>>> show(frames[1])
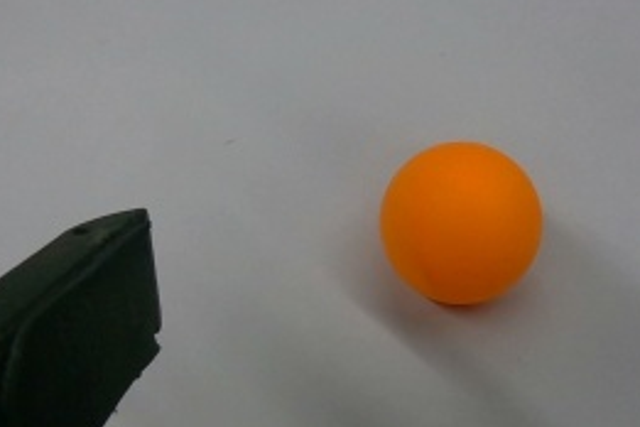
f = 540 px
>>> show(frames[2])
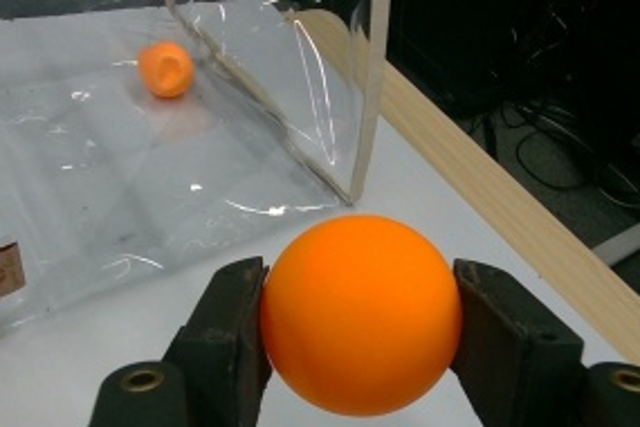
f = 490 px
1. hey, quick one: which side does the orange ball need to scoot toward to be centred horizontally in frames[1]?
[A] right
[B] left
B
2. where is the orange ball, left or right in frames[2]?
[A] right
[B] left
B
